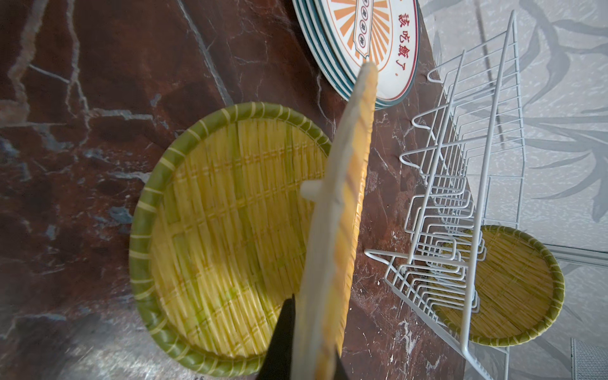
what is distance of the spot at pixel x=425, y=286 to the camera
[inches] Roughly is fine. Answer in JSON.
=> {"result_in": 14}
So is the spot at pixel x=403, y=198 further from the camera than 20 inches, would you say? Answer in JSON.
=> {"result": false}
Compute the norm of the vector from the spot at pixel x=541, y=361 to the spot at pixel x=403, y=198. [inches] Roughly is fine. Answer in JSON.
=> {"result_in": 29}
What is the depth value of the spot at pixel x=541, y=361, in inches? Roughly is fine. Answer in JSON.
=> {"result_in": 24}
Estimate how far from the lens the spot at pixel x=477, y=12 is. [inches] Roughly is fine. Answer in JSON.
=> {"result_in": 15}
Please compute the straight-line distance between the spot at pixel x=425, y=286 and the spot at pixel x=536, y=163. [inches] Roughly is fine. Answer in JSON.
=> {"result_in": 19}
Depth reading at the spot at pixel x=536, y=163, in inches? Roughly is fine. Answer in JSON.
=> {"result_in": 21}
Tell me the distance between the camera and the spot at pixel x=300, y=117. [inches] Roughly is fine. Answer in JSON.
=> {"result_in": 7}
